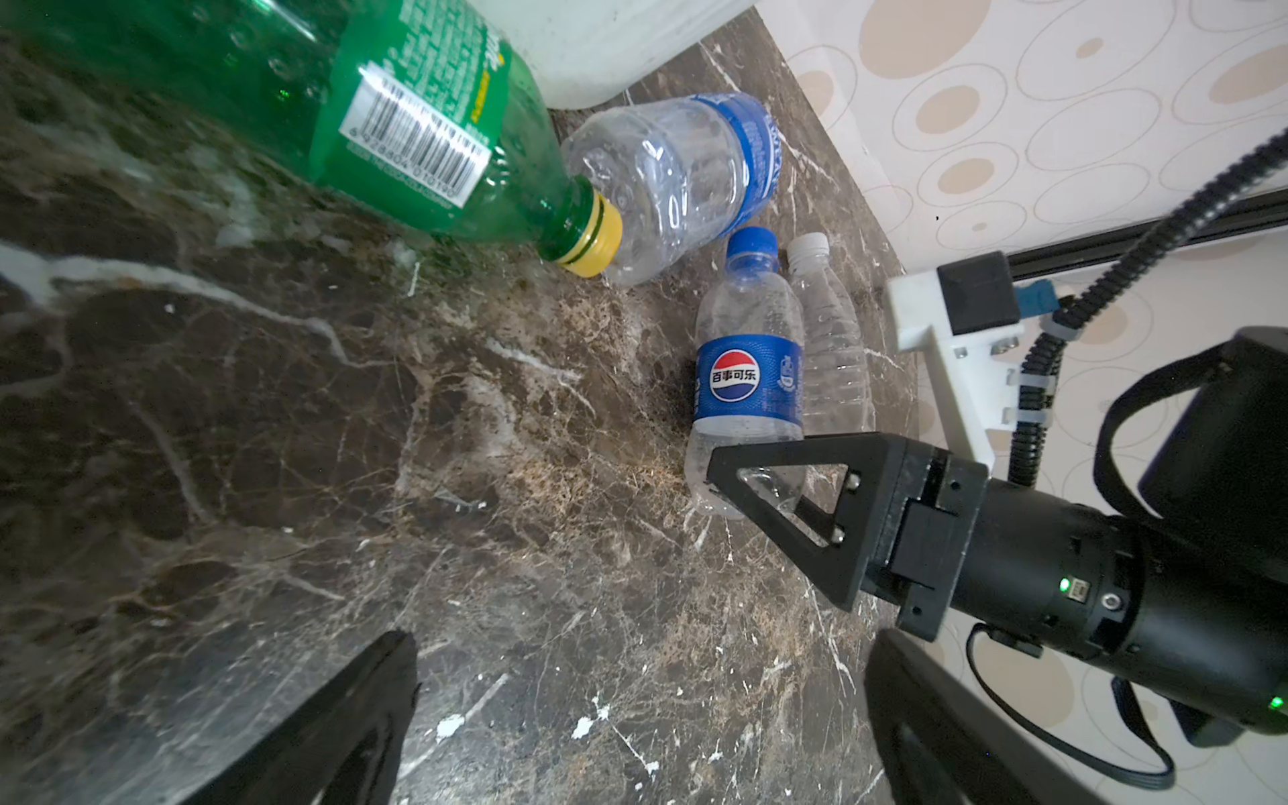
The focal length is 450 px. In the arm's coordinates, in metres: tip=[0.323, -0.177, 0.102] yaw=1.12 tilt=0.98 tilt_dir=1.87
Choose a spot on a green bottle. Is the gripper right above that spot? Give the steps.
Green bottle: pixel (390, 118)
Going straight down, the gripper lands at: (437, 587)
Error right in the picture ≈ -0.041 m
Error up in the picture ≈ 0.115 m
Picture right, in the arm's axes = (cos(yaw), sin(yaw)) = (cos(1.12), sin(1.12)) = (0.436, 0.900)
Picture up, in the arm's axes = (-sin(yaw), cos(yaw)) = (-0.900, 0.436)
Move = error right * picture right + error up * picture up = -0.041 * (0.436, 0.900) + 0.115 * (-0.900, 0.436) = (-0.121, 0.013) m
Target = tip + move = (0.323, -0.177) + (-0.121, 0.013) = (0.202, -0.164) m
Length of the move = sqrt((-0.121)^2 + 0.013^2) = 0.122 m
Lined up (within 0.02 m)? 0.122 >= 0.02, so no
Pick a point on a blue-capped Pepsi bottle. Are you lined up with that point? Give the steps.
Blue-capped Pepsi bottle: pixel (748, 376)
Going straight down, the gripper lands at: (437, 587)
Error right in the picture ≈ 0.127 m
Error up in the picture ≈ 0.080 m
Picture right, in the arm's axes = (cos(yaw), sin(yaw)) = (cos(1.12), sin(1.12)) = (0.436, 0.900)
Picture up, in the arm's axes = (-sin(yaw), cos(yaw)) = (-0.900, 0.436)
Move = error right * picture right + error up * picture up = 0.127 * (0.436, 0.900) + 0.080 * (-0.900, 0.436) = (-0.017, 0.149) m
Target = tip + move = (0.323, -0.177) + (-0.017, 0.149) = (0.306, -0.028) m
Length of the move = sqrt((-0.017)^2 + 0.149^2) = 0.150 m
Lined up (within 0.02 m)? 0.150 >= 0.02, so no
